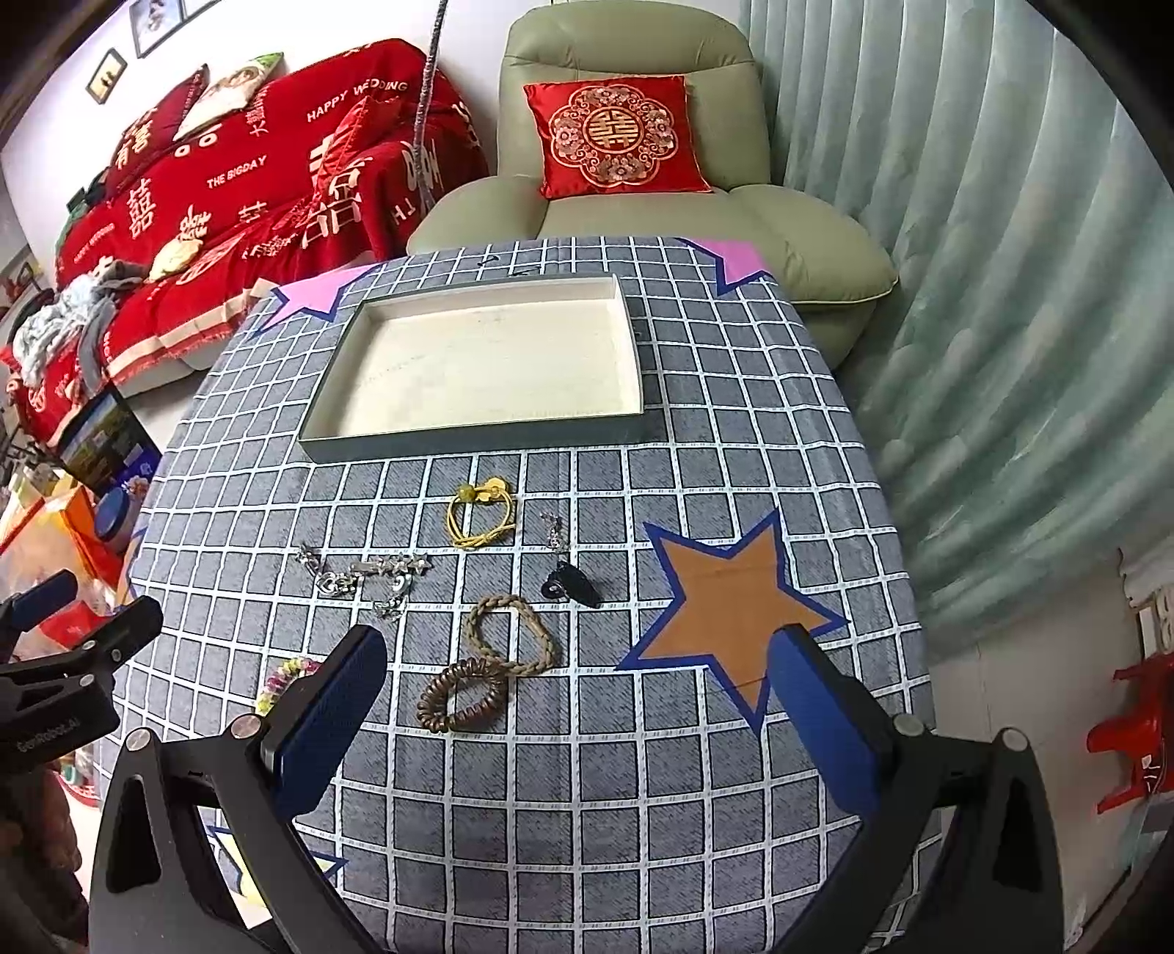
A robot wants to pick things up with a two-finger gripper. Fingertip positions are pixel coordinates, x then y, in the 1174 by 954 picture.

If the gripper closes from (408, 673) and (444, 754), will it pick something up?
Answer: No

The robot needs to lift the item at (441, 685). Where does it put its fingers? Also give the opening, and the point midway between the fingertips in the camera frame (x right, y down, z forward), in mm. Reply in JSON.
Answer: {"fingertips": [[437, 658], [476, 738]], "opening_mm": 57, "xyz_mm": [-73, 120, 251]}

